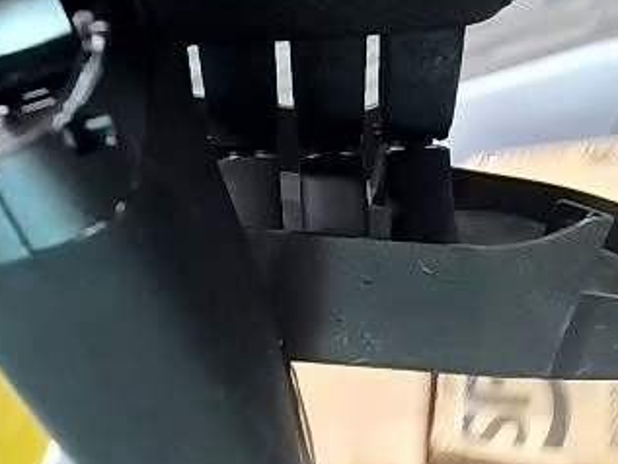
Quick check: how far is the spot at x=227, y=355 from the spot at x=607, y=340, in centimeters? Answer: ~6.8 cm.
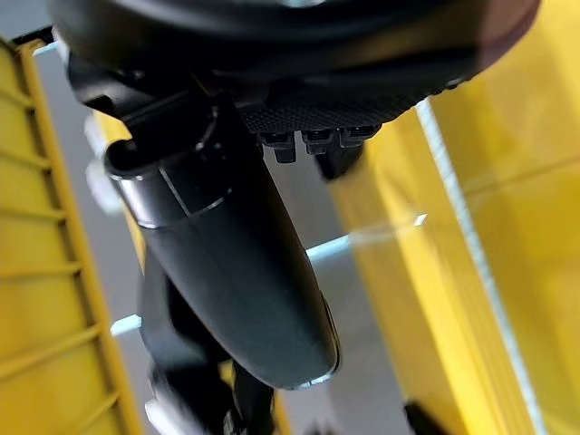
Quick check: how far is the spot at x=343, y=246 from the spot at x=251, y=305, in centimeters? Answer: ~77.5 cm.
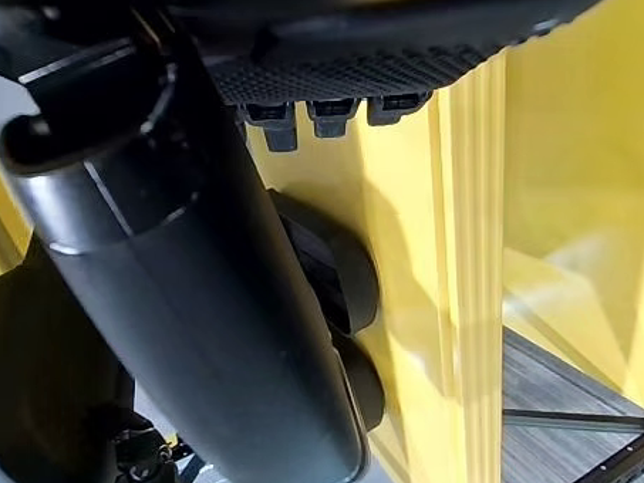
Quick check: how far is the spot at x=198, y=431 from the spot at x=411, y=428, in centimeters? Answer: ~53.0 cm.
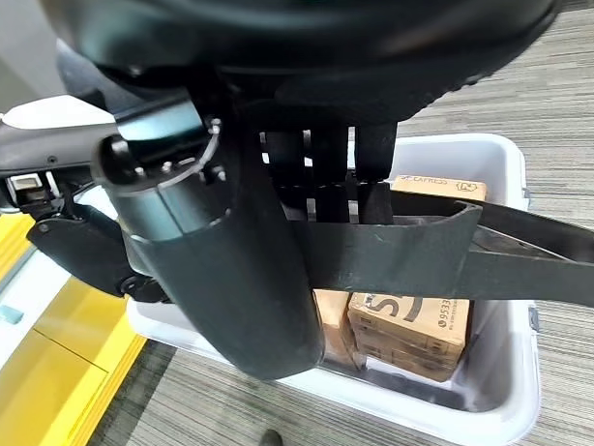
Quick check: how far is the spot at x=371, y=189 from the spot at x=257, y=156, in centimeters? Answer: ~5.6 cm.
